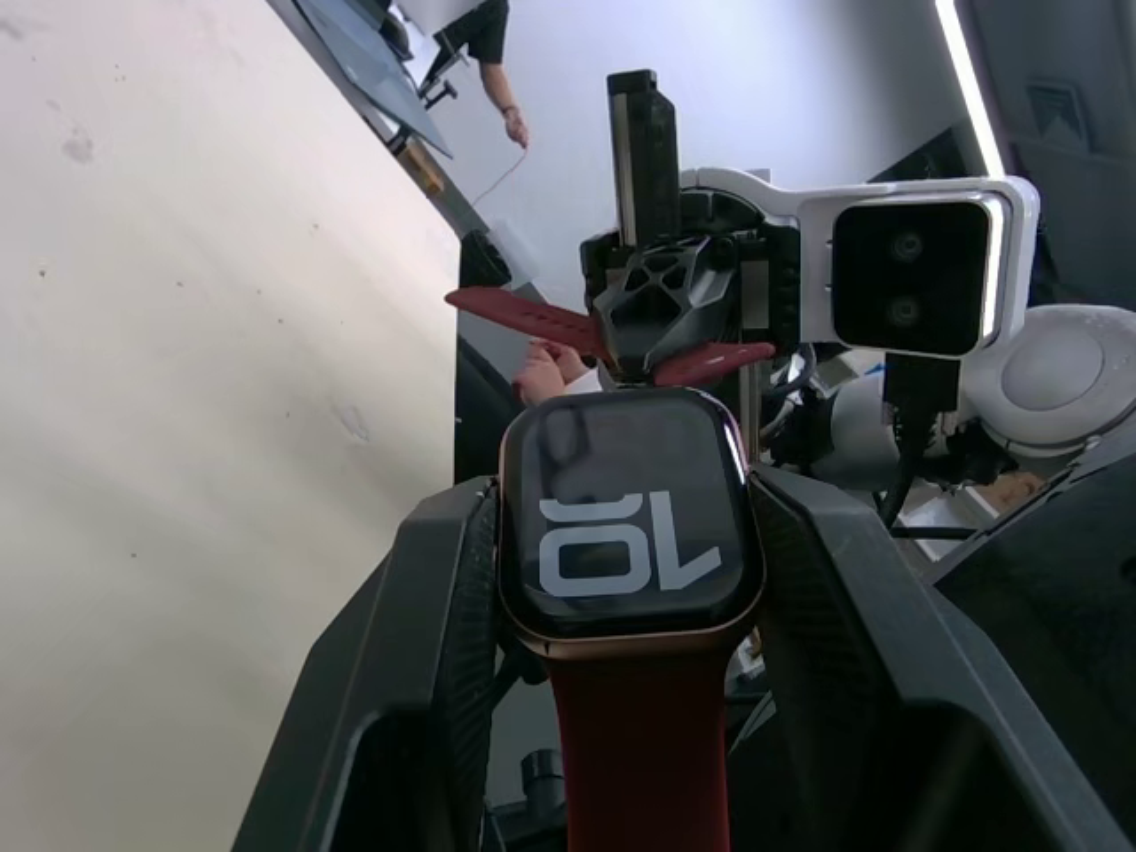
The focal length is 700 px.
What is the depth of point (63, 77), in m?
0.263
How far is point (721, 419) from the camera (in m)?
0.104
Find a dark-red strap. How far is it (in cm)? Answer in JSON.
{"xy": [641, 719], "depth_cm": 8.8}
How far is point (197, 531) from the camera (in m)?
0.196
